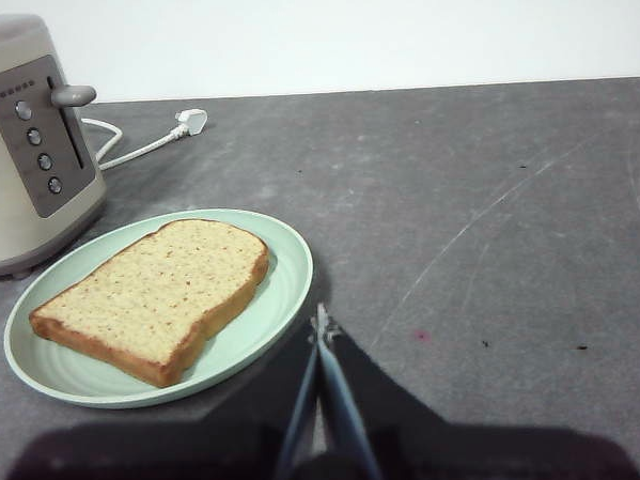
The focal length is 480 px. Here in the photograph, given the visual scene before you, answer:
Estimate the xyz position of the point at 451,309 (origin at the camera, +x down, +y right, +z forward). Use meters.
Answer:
(0.045, 0.085, 0.312)

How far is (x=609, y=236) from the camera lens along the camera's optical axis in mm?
358

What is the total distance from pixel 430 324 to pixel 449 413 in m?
0.07

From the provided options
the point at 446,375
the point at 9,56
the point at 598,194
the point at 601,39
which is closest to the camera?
the point at 446,375

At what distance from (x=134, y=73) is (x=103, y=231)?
42.5cm

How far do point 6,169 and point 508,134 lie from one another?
481 mm

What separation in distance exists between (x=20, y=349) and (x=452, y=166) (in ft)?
1.29

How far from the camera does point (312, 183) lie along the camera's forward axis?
0.49 metres

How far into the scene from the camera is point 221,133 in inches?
25.51

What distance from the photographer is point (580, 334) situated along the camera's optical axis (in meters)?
0.28

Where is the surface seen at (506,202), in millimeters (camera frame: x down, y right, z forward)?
(-32, 161, 415)

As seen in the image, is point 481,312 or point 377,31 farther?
point 377,31

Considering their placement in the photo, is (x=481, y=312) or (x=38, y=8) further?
(x=38, y=8)

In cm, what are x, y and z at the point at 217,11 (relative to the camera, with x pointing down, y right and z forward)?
(-33.3, -14.9, 70.3)

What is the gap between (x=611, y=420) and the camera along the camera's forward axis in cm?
23.5

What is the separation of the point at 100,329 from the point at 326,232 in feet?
0.62

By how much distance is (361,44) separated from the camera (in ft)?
2.28

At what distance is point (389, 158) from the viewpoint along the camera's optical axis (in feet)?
1.70

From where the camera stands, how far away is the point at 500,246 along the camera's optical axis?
36.3cm

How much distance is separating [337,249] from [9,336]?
228 mm

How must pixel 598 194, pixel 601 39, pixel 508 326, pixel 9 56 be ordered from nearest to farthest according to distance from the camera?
pixel 508 326 → pixel 9 56 → pixel 598 194 → pixel 601 39

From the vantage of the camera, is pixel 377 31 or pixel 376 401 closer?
pixel 376 401

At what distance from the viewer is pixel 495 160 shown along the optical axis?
484mm
